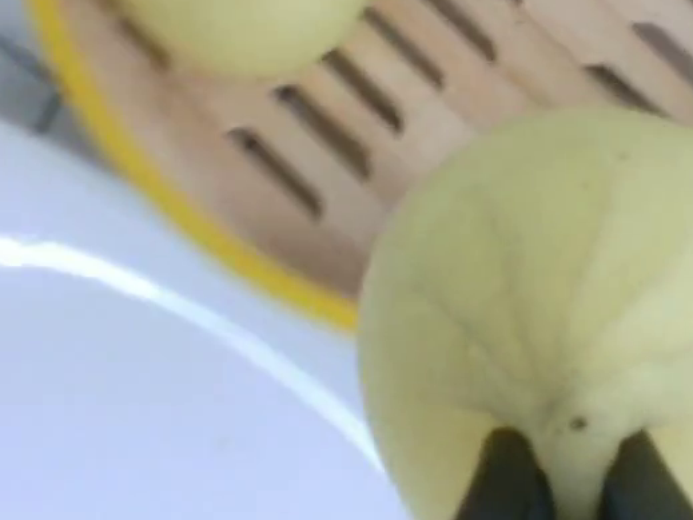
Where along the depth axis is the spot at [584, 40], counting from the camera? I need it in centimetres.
About 27.3 cm.
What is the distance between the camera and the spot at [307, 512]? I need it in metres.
About 0.301 m.
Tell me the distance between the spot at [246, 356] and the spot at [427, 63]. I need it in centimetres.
About 8.5 cm.
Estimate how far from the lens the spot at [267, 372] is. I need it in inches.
About 11.9 in.
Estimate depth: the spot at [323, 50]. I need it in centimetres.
About 28.2 cm.
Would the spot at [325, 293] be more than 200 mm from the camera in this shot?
Yep.
